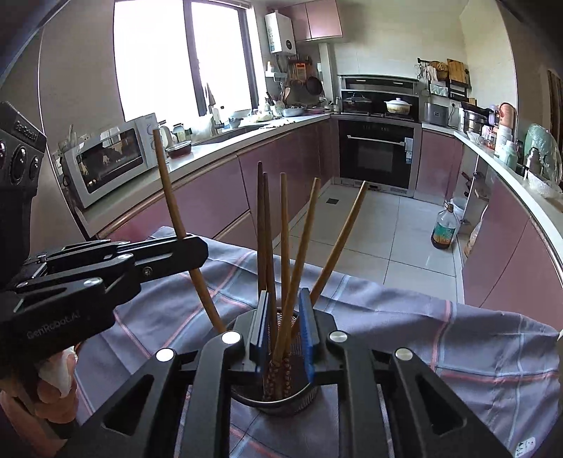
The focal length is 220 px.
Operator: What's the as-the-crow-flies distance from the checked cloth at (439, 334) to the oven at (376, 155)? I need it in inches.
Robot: My estimate is 81.4 in.
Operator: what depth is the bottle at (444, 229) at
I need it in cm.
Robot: The bottle at (444, 229) sits about 122.1 cm away.
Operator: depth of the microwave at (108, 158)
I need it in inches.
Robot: That's 23.5 in.
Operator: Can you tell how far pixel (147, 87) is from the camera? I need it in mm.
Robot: It's about 936 mm away.
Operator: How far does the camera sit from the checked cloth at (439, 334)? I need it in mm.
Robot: Depth: 207 mm.
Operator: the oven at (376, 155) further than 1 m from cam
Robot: yes
